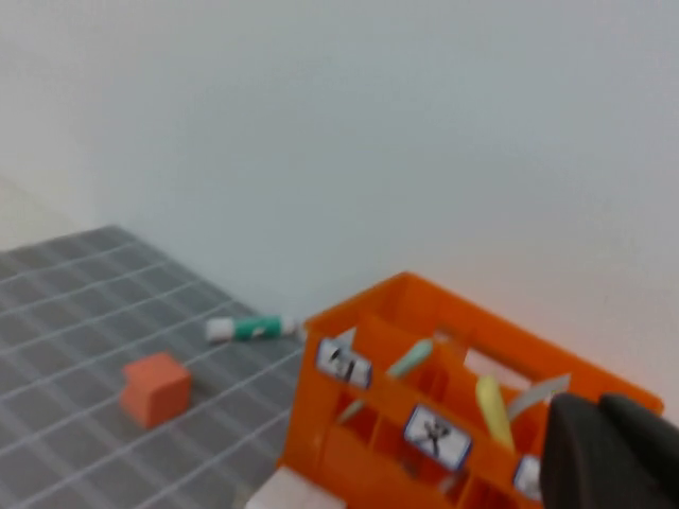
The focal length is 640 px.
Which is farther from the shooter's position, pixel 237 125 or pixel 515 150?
pixel 237 125

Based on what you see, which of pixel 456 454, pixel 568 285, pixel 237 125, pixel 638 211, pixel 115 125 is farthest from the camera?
pixel 115 125

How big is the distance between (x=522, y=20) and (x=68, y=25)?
0.492 m

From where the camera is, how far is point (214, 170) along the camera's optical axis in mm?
621

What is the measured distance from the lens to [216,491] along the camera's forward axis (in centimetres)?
45.5

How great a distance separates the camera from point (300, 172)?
561 mm

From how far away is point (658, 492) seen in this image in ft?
0.272

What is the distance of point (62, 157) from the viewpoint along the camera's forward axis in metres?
0.759

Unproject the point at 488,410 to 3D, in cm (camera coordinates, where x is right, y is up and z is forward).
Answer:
(8.8, -8.3, 37.8)

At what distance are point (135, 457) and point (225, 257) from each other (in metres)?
0.236

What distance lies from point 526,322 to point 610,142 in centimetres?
14.3

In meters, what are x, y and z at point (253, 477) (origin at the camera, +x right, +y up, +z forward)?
(-0.062, -0.153, 0.473)

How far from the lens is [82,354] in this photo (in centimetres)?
54.9

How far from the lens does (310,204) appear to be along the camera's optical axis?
56.4cm

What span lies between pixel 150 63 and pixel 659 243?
1.581 ft

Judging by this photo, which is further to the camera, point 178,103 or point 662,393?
point 178,103

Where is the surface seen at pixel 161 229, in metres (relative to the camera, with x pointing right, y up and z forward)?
(-0.188, 0.042, 0.691)

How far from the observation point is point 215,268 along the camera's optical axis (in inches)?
25.94

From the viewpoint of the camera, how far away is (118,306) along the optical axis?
62.4cm

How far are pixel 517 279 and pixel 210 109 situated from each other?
32.1 cm

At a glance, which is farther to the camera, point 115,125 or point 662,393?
point 115,125

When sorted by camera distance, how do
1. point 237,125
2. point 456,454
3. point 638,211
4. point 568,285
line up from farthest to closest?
point 237,125 → point 568,285 → point 638,211 → point 456,454

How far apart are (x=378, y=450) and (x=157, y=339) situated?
0.855ft
